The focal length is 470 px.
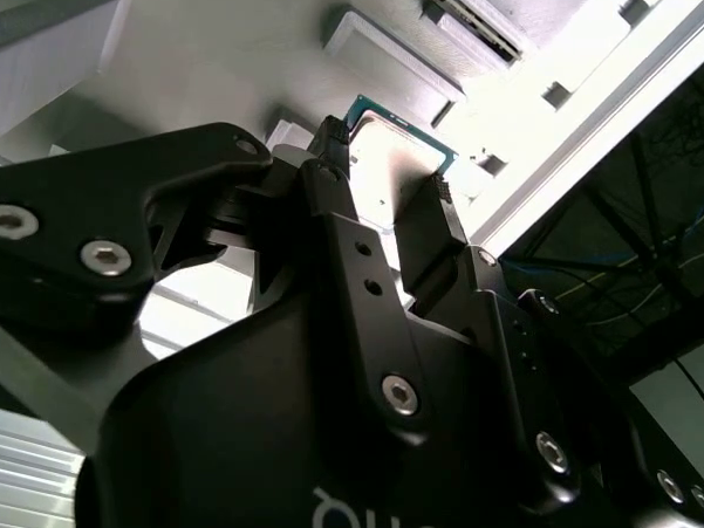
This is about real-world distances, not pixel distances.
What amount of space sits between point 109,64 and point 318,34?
83 mm

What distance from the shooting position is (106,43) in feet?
0.57

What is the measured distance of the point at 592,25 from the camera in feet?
0.61

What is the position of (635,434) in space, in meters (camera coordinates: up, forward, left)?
(-0.035, 0.094, -0.058)

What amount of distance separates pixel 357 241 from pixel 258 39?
4.79 inches

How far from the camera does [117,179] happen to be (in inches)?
3.12

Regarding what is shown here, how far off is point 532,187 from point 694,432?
47.93 inches

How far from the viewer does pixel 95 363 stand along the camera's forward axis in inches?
2.55

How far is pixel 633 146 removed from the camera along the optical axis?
959mm

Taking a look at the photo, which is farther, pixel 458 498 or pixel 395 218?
pixel 395 218

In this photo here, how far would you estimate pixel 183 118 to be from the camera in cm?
19.4

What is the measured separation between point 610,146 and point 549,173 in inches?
1.13

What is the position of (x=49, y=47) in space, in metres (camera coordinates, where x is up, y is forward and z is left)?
(0.062, 0.129, 0.086)

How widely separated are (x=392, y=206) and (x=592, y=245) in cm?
128.2

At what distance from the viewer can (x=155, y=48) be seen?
0.18 m

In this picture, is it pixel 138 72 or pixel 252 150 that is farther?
pixel 138 72

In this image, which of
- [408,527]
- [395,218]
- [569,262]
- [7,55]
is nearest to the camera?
[408,527]

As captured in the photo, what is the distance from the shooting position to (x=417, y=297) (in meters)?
0.14

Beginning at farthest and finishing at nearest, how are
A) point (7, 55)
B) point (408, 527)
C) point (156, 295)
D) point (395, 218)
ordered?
point (156, 295)
point (395, 218)
point (7, 55)
point (408, 527)

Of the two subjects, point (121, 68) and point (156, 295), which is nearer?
point (121, 68)

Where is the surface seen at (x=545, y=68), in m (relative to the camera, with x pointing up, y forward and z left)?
(0.083, 0.195, -0.082)

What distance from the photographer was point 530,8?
0.17 metres

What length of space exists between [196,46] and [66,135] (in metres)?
0.07
